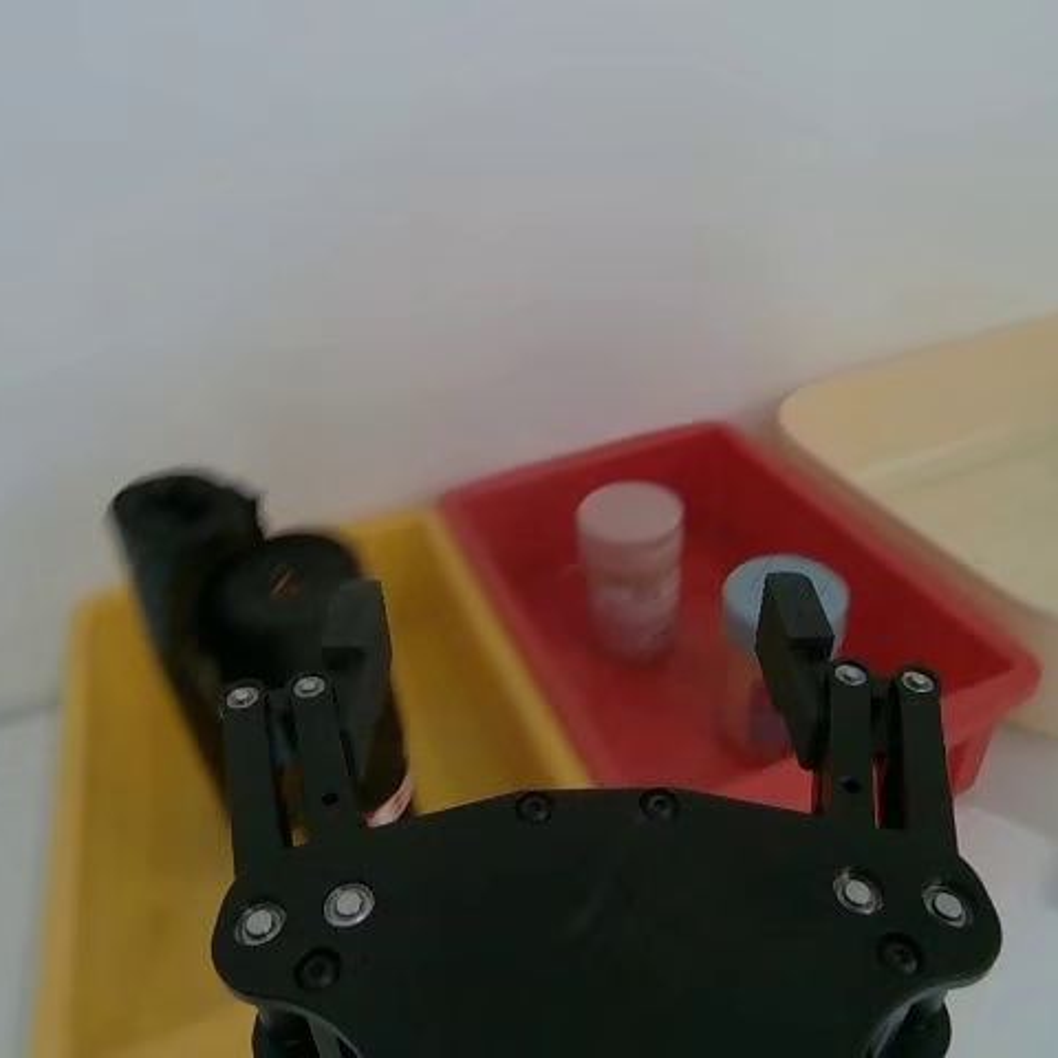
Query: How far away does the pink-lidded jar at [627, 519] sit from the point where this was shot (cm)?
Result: 44
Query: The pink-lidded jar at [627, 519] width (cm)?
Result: 5
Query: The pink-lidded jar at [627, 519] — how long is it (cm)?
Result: 9
